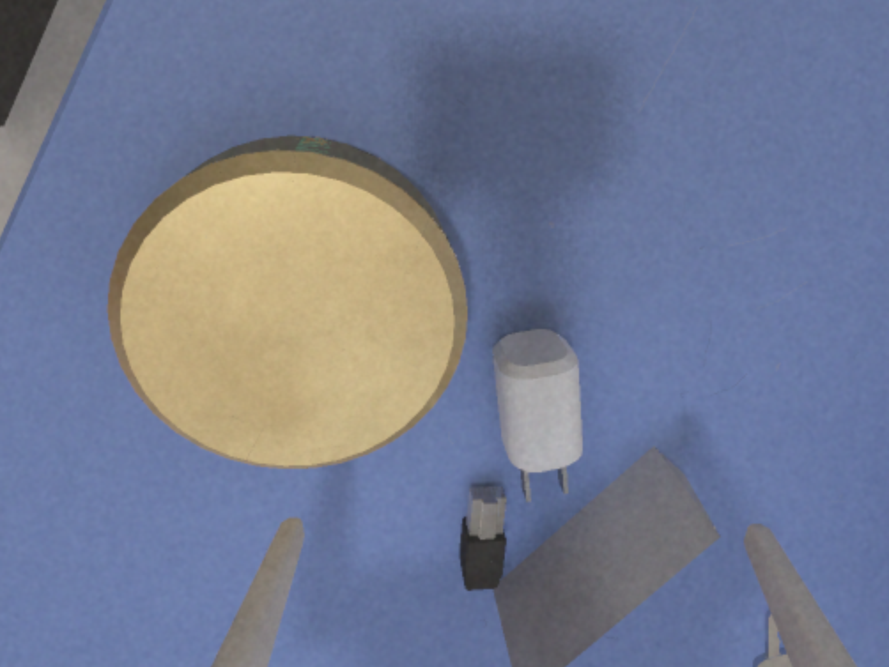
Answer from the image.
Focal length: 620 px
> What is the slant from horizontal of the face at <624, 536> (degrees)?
90
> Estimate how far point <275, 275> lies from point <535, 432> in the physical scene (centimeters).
8.7
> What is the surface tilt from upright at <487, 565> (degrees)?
90
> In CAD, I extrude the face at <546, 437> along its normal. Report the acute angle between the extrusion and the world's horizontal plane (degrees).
89
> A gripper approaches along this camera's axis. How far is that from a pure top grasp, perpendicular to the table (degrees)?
26
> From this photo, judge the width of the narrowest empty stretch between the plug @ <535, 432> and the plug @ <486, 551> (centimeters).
0.6
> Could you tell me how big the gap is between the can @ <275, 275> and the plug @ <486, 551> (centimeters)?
4.8
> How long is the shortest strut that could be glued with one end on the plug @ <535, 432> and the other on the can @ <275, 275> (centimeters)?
1.6
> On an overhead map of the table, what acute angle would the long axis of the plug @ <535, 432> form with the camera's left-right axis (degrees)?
83
